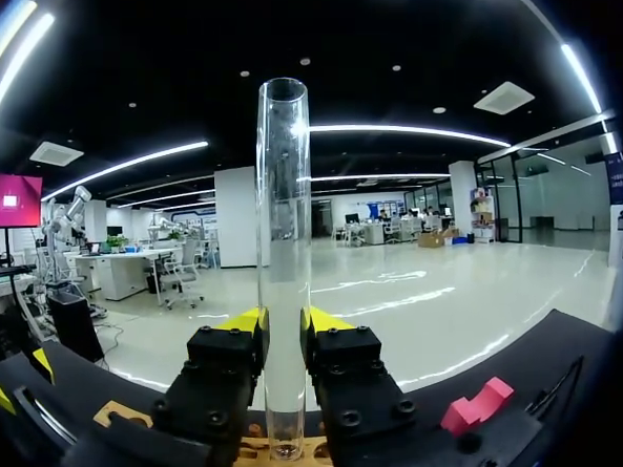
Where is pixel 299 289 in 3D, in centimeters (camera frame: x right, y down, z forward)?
(-0.5, 2.3, 8.9)

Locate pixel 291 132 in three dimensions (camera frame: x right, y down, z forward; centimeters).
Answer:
(-0.8, -4.4, 8.9)

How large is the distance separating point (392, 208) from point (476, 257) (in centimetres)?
277.8

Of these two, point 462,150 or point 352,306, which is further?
point 462,150

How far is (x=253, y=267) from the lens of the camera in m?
4.720

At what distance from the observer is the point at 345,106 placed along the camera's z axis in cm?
282.6

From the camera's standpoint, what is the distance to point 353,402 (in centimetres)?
5.1

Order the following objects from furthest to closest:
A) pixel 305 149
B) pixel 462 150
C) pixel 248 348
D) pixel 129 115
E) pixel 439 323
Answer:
pixel 462 150
pixel 129 115
pixel 439 323
pixel 305 149
pixel 248 348

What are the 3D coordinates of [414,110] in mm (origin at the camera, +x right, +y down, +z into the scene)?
(1671, -1905, 2842)

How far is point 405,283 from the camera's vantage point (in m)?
2.945

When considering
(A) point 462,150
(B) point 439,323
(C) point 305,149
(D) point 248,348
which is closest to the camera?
(D) point 248,348

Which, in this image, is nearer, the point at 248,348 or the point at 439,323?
the point at 248,348

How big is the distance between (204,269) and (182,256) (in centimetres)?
207.4

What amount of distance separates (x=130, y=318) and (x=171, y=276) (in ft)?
2.843

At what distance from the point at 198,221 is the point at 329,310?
164.08 inches

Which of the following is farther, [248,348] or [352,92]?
[352,92]

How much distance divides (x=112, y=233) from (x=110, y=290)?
3.354m

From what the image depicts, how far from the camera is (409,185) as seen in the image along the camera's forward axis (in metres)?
5.740

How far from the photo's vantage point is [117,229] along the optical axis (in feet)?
14.444

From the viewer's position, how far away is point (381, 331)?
5.916 feet

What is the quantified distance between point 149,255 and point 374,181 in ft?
17.190

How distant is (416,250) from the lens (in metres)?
4.965

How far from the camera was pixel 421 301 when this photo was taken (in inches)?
89.69
